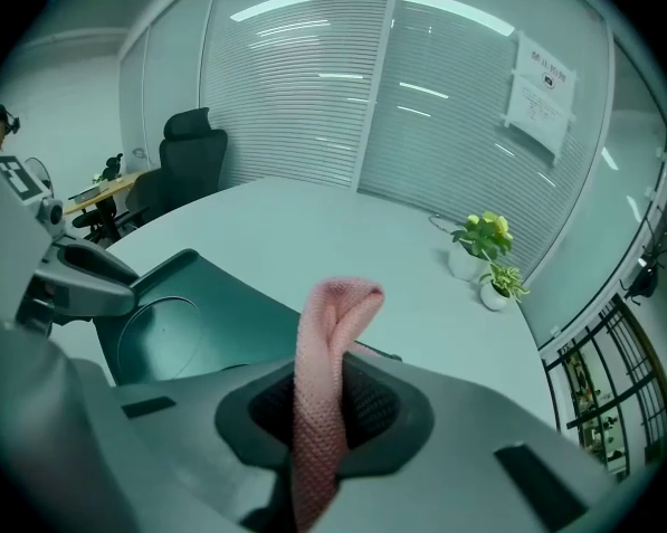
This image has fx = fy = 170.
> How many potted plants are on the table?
Two potted plants.
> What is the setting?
It is an office-like room with a large pale table beside glass walls with blinds.
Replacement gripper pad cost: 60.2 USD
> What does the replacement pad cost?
The replacement gripper pad costs 60.2 USD.
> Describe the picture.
A gripper holds up a folded pink cloth near a pale table with a dark green tray and potted plants, with an office chair and blinds behind.
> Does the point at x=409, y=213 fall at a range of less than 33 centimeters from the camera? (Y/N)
N
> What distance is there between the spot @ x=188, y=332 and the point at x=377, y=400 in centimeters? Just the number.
13.9
